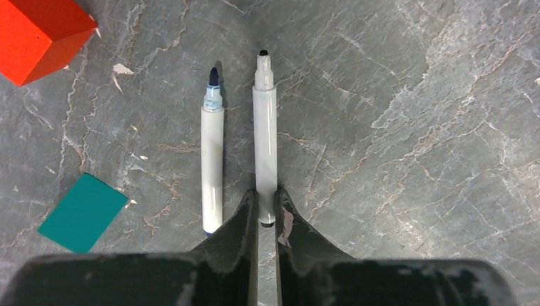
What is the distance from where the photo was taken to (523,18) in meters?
0.100

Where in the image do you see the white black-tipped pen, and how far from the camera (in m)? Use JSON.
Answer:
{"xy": [265, 128], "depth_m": 0.123}

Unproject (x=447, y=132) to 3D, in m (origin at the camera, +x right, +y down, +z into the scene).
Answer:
(0.072, -0.008, 0.123)

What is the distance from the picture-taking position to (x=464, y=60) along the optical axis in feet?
0.356

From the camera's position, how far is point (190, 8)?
108mm

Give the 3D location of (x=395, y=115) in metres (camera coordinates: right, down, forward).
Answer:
(0.050, -0.015, 0.122)

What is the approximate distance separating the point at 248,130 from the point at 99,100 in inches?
2.56

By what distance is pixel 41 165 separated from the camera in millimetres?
156

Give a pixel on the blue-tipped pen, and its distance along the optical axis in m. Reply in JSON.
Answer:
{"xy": [212, 164], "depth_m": 0.136}

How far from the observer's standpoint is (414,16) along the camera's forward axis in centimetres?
10.3

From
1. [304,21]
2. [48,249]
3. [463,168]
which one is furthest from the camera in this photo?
[48,249]

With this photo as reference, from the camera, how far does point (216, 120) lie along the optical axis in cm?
12.5

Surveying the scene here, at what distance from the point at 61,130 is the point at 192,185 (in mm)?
65

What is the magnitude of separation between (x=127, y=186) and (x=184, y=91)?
65 mm

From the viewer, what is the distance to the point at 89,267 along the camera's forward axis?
33 mm

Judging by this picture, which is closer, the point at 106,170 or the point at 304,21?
the point at 304,21

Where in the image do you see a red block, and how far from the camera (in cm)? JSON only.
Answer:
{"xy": [21, 28], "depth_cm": 9.3}

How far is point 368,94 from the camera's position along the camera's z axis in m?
0.119

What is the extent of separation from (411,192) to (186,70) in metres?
0.112

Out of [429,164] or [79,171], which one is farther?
[79,171]
